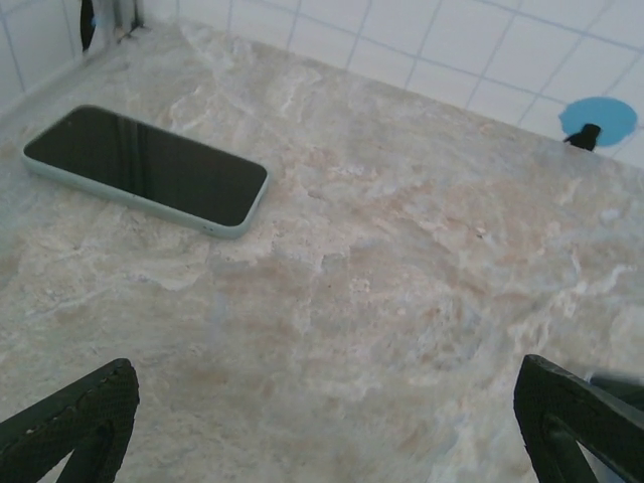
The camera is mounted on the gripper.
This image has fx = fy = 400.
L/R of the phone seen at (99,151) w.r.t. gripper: left
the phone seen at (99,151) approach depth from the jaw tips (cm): 19.0
